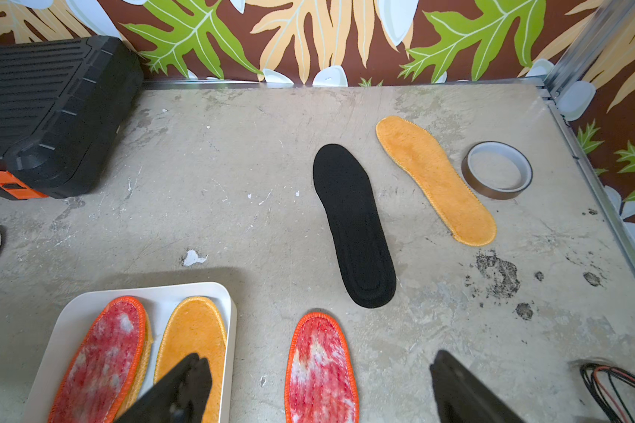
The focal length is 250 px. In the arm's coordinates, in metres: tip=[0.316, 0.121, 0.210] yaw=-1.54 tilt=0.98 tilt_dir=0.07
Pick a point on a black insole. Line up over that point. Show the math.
Black insole: pixel (354, 228)
Where the gripper would land: (326, 373)
Error right in the image: about 0.040 m
Error up in the image: about 0.157 m
Image right, in the arm's axes = (cos(yaw), sin(yaw)) = (cos(-1.54), sin(-1.54)) = (0.031, -1.000)
Image up, in the arm's axes = (-sin(yaw), cos(yaw)) = (1.000, 0.031)
Move = error right * image right + error up * image up = 0.040 * (0.031, -1.000) + 0.157 * (1.000, 0.031) = (0.158, -0.035) m
Goal = tip + move = (0.316, 0.121) + (0.158, -0.035) = (0.474, 0.086) m
Distance to move = sqrt(0.158^2 + (-0.035)^2) = 0.162 m
Already lined up (within 0.02 m)? 0.162 >= 0.02, so no
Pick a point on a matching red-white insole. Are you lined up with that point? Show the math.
Matching red-white insole: pixel (321, 403)
Where the gripper would land: (326, 373)
Error right in the image: about -0.006 m
Error up in the image: about -0.024 m
Image right, in the arm's axes = (cos(yaw), sin(yaw)) = (cos(-1.54), sin(-1.54)) = (0.031, -1.000)
Image up, in the arm's axes = (-sin(yaw), cos(yaw)) = (1.000, 0.031)
Move = error right * image right + error up * image up = -0.006 * (0.031, -1.000) + (-0.024) * (1.000, 0.031) = (-0.024, 0.005) m
Goal = tip + move = (0.316, 0.121) + (-0.024, 0.005) = (0.292, 0.126) m
Distance to move = sqrt((-0.024)^2 + 0.005^2) = 0.025 m
Lined up (within 0.02 m)? 0.025 >= 0.02, so no
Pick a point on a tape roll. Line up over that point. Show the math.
Tape roll: pixel (497, 170)
Where the gripper would land: (326, 373)
Error right in the image: about 0.254 m
Error up in the image: about 0.243 m
Image right, in the arm's axes = (cos(yaw), sin(yaw)) = (cos(-1.54), sin(-1.54)) = (0.031, -1.000)
Image up, in the arm's axes = (-sin(yaw), cos(yaw)) = (1.000, 0.031)
Move = error right * image right + error up * image up = 0.254 * (0.031, -1.000) + 0.243 * (1.000, 0.031) = (0.251, -0.246) m
Goal = tip + move = (0.316, 0.121) + (0.251, -0.246) = (0.567, -0.125) m
Distance to move = sqrt(0.251^2 + (-0.246)^2) = 0.351 m
Already lined up (within 0.02 m)? 0.351 >= 0.02, so no
